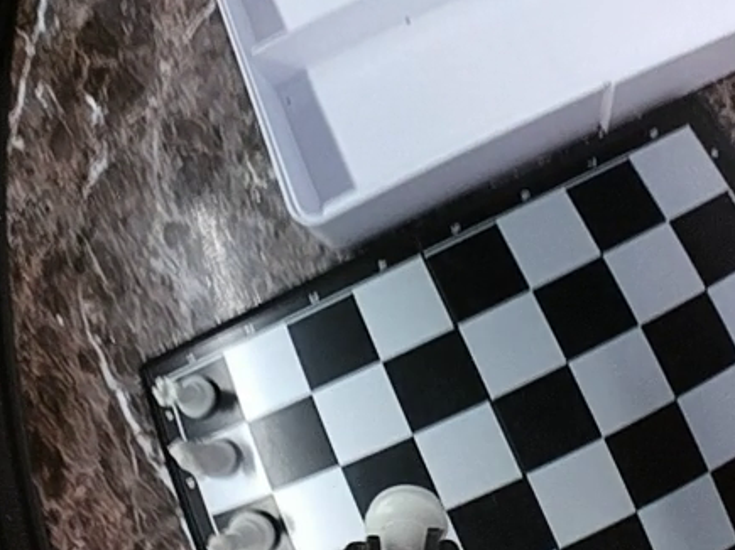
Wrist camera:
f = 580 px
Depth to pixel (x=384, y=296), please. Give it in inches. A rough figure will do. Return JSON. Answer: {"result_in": 9}
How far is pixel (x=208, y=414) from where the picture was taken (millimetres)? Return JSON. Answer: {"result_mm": 238}
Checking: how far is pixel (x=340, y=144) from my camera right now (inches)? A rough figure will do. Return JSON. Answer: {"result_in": 11}
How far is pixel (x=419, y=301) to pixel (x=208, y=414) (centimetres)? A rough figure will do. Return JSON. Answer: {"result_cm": 10}
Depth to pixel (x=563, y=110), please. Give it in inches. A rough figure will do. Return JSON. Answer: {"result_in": 8}
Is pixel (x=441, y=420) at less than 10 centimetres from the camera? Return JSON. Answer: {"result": false}
